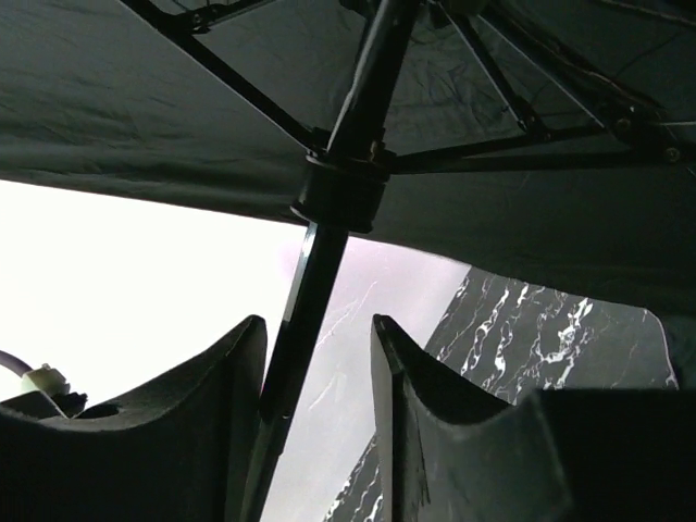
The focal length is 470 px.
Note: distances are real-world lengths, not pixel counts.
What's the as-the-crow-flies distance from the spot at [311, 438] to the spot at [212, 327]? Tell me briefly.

Best guess: 23.9 centimeters.

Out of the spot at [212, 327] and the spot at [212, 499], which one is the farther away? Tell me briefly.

the spot at [212, 327]

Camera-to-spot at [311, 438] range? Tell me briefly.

About 74.8 centimeters from the camera.

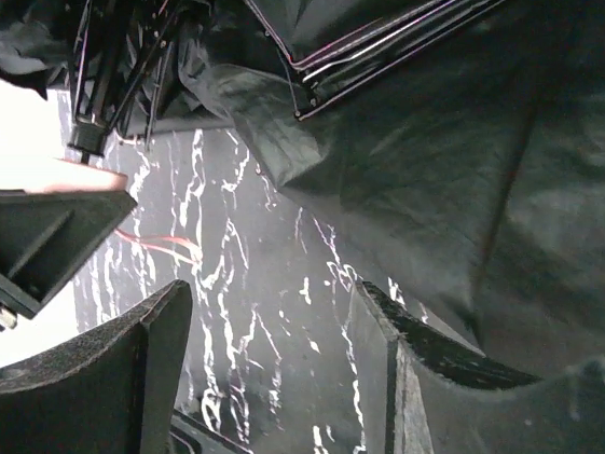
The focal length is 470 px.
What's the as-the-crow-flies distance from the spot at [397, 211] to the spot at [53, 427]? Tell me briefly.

Best guess: 17.7 centimeters.

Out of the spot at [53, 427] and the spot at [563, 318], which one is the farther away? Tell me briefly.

the spot at [563, 318]

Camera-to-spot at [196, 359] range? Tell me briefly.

About 40.3 centimeters from the camera.

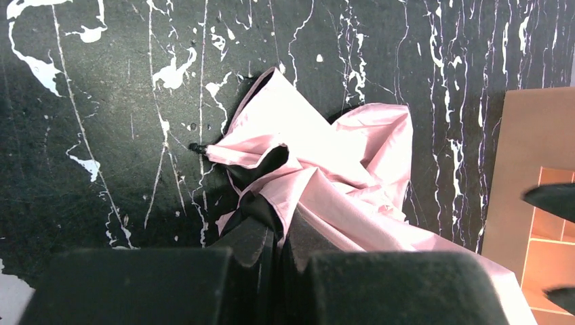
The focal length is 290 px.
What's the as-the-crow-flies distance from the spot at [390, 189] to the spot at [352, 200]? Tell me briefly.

Best guess: 5.2 centimeters.

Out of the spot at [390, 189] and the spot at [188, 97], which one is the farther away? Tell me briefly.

the spot at [390, 189]

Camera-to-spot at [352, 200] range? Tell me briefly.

About 14.9 centimeters from the camera.

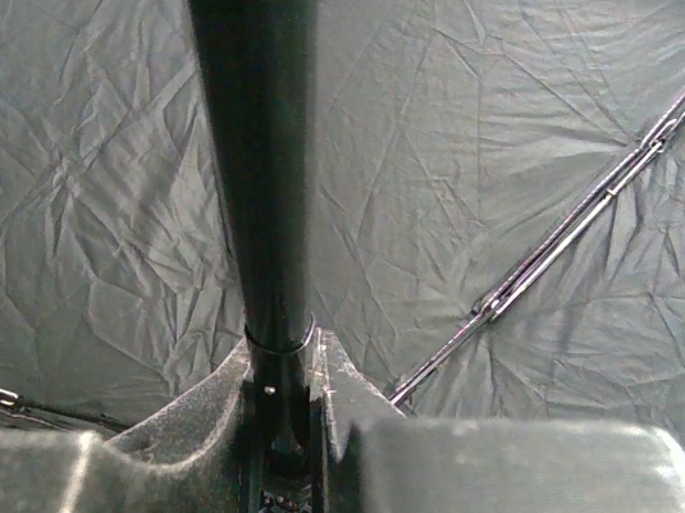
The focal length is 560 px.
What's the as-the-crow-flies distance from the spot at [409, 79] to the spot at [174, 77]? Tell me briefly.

Best guess: 11.7 centimeters.

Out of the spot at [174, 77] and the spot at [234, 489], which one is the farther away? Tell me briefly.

the spot at [174, 77]

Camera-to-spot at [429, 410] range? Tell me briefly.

About 22.1 centimeters from the camera.

